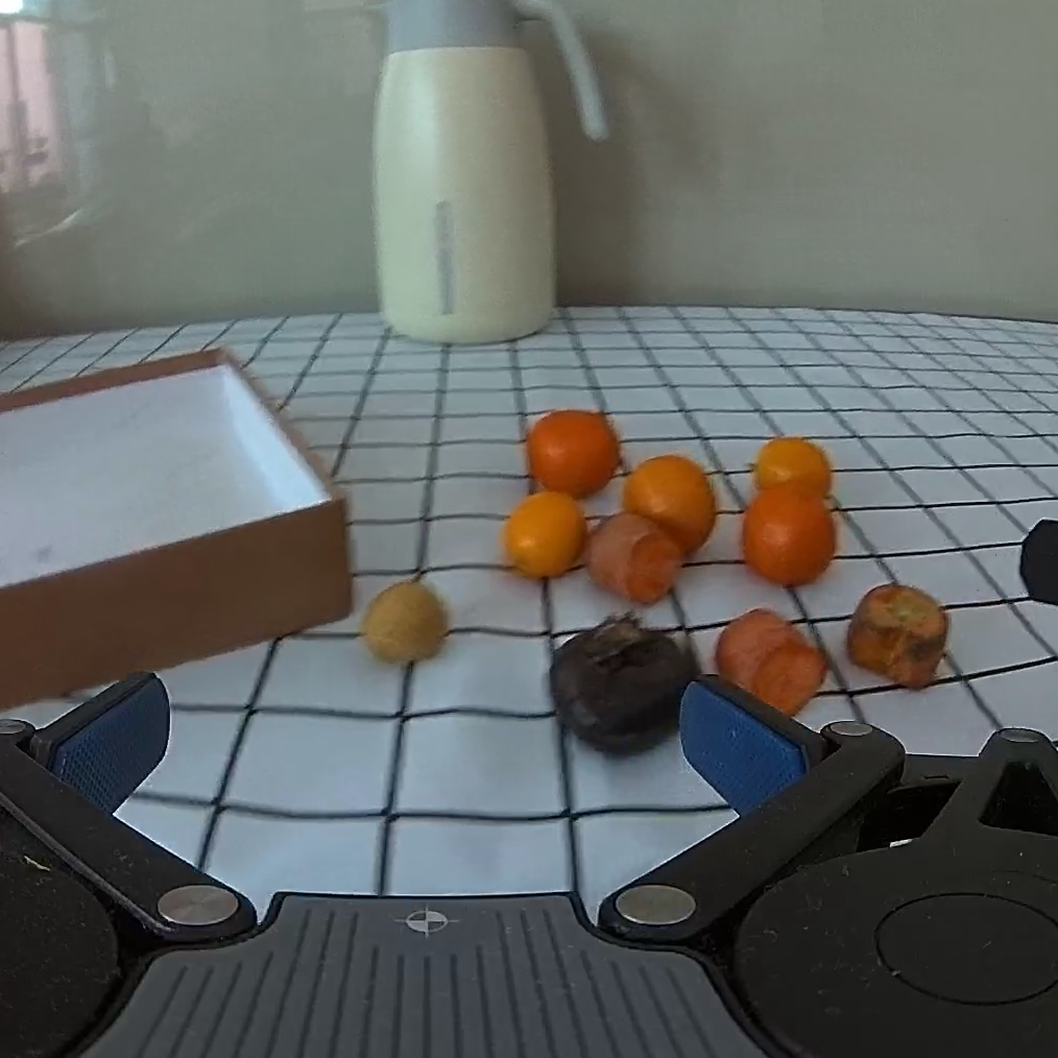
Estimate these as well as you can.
Query: If the image is revealed gradually from the bottom up, which of the small yellow-brown fruit @ (402, 626) or the cream thermos jug appears last?
Result: The cream thermos jug
Query: Suppose a leash fixed at the camera lets a toy go as far as the cream thermos jug at most. Could the toy get to the small yellow-brown fruit @ (402, 626)?
Result: Yes
